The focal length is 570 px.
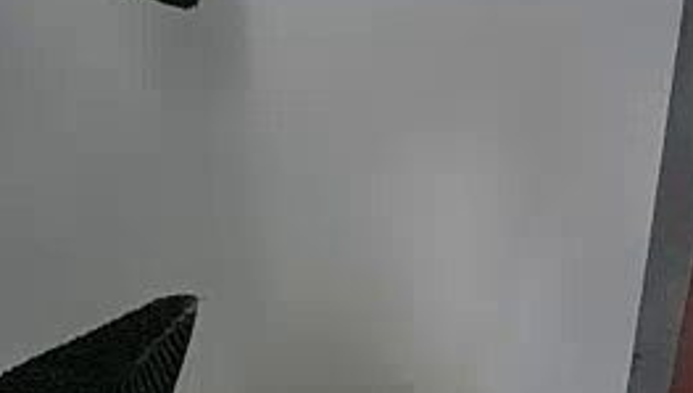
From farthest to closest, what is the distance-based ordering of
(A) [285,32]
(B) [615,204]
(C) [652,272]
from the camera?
(C) [652,272] > (B) [615,204] > (A) [285,32]

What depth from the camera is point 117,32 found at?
11.72 inches

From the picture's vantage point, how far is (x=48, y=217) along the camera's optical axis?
1.031 ft

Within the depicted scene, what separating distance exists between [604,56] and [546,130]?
0.203ft

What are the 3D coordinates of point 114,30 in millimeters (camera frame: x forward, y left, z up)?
(298, 115, 84)

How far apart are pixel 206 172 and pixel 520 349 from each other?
9.75 inches

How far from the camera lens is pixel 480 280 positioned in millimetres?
366

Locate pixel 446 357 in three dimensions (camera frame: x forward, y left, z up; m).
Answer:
(0.379, -0.067, -0.106)

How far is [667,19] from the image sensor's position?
353mm

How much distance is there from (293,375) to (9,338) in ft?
0.501

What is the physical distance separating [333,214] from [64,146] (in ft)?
0.464

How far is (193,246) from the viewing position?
336mm

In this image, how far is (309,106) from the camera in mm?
309

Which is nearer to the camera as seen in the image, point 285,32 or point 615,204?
point 285,32

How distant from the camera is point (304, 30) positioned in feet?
0.957

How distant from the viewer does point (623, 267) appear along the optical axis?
1.391ft

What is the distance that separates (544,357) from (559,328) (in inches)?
0.97

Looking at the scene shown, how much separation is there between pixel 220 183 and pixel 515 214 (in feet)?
0.592

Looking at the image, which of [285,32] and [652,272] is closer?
[285,32]

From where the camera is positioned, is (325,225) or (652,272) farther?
(652,272)

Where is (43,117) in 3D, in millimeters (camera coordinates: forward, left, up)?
(303, 149, 40)

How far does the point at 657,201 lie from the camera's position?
181.5 cm

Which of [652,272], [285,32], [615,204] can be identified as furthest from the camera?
[652,272]
